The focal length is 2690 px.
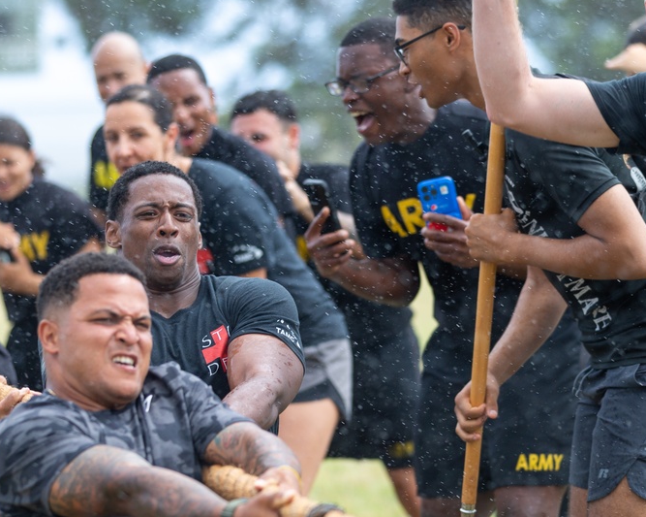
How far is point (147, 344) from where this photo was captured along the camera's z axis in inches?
270

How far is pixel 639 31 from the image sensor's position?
49.2 feet

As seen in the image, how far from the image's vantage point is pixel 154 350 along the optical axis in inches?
343

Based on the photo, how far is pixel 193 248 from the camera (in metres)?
9.18

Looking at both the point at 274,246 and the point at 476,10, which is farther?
the point at 274,246

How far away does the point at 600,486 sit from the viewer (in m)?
8.92

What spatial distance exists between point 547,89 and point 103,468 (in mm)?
2805

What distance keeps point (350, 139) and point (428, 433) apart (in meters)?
60.3

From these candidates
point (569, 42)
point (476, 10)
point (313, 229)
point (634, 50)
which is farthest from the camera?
point (569, 42)

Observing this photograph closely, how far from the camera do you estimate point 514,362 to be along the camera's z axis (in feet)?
33.1

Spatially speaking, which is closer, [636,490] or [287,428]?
[636,490]

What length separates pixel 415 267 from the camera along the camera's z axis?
39.8 feet

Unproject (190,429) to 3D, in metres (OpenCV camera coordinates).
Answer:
(-0.35, 0.45, 7.09)

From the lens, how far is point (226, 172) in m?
12.4

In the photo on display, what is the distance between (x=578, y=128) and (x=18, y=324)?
266 inches

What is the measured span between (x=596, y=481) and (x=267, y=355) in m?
1.19

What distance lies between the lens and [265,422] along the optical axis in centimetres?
832

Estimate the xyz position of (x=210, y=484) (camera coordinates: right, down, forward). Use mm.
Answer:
(-285, 572, 6808)

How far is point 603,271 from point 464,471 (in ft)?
5.45

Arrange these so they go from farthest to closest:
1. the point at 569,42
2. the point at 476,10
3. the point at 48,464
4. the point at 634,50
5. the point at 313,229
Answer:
1. the point at 569,42
2. the point at 634,50
3. the point at 313,229
4. the point at 476,10
5. the point at 48,464

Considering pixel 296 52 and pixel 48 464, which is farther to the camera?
pixel 296 52

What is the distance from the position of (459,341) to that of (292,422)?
1.57 m

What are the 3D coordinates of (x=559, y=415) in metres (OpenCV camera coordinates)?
(0.96, 0.64, 10.92)
